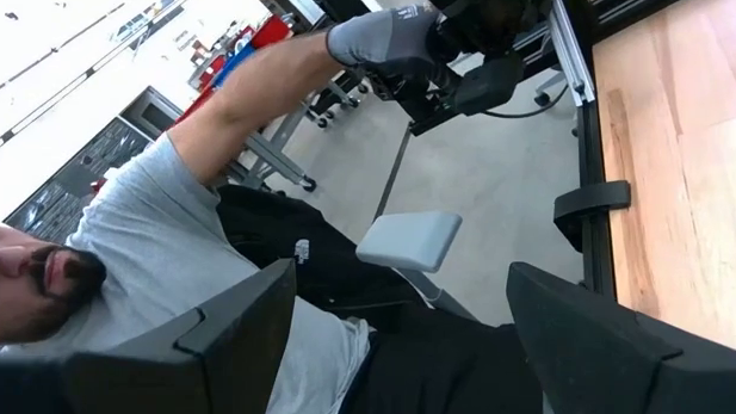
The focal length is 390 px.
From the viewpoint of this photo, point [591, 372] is 7 cm away.
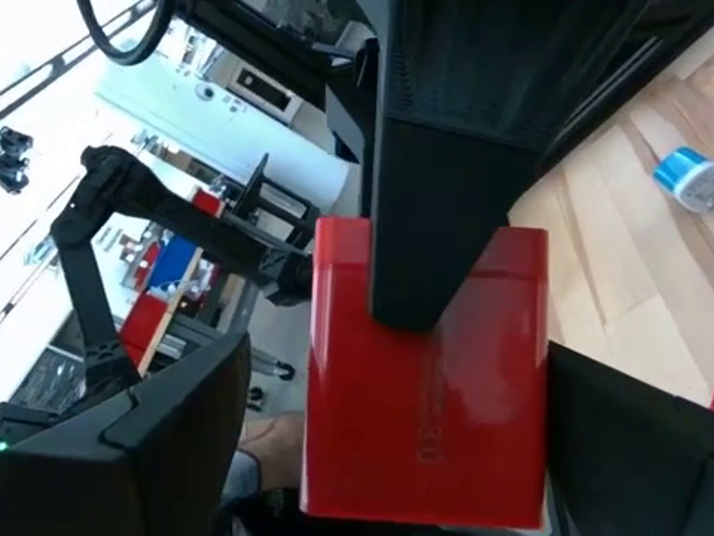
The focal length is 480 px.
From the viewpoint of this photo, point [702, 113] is 37 cm away.
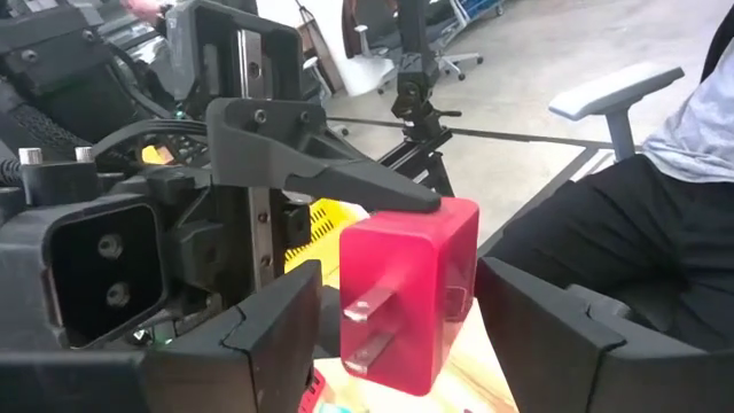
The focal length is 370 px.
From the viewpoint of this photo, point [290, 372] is 8 cm away.
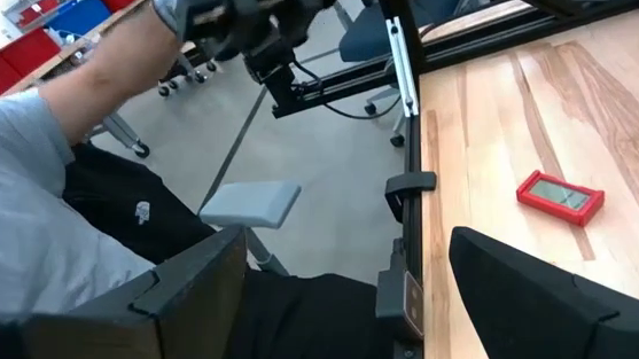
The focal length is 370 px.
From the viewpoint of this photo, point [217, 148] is 276 cm away.
